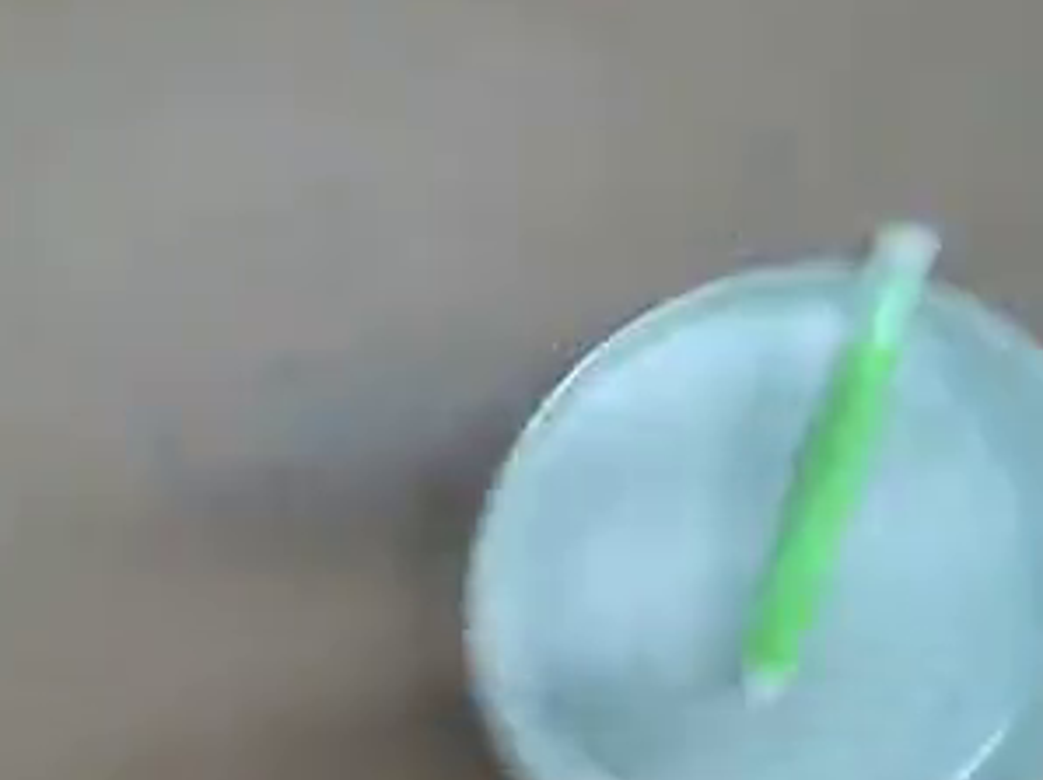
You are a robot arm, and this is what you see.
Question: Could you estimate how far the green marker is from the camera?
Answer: Roughly 0.372 m

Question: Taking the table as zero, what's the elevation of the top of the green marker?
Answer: Roughly 0.021 m

